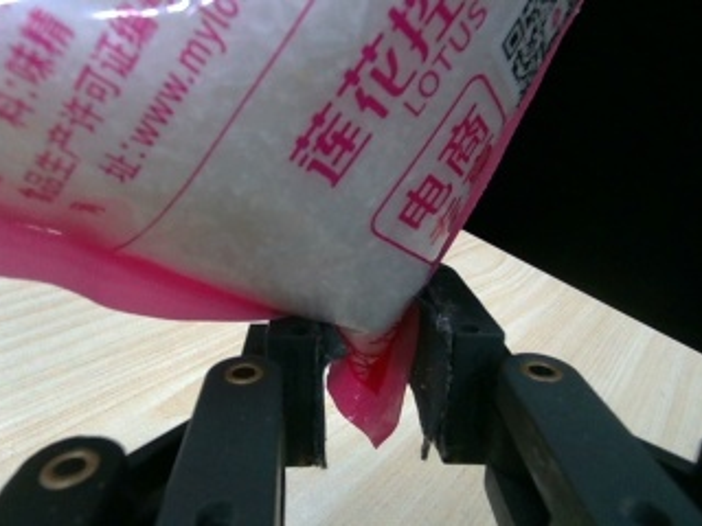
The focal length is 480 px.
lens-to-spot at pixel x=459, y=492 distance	17.0 cm.
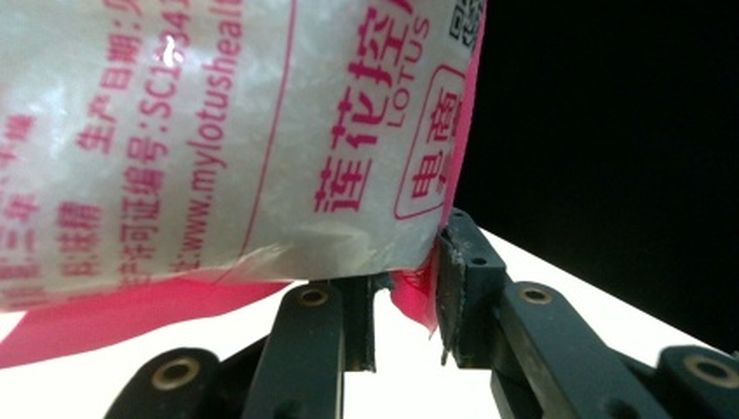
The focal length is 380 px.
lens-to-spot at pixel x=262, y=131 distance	5.9 cm.
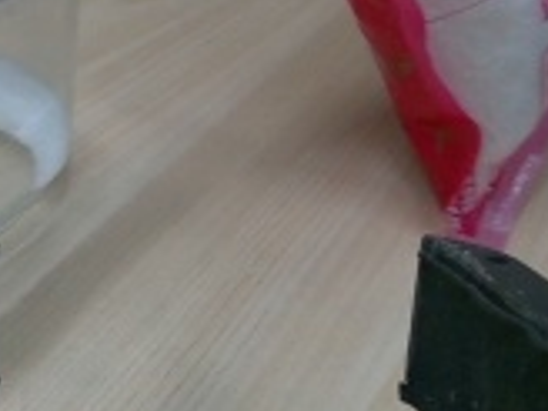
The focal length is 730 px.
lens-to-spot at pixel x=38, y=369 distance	15.5 cm.
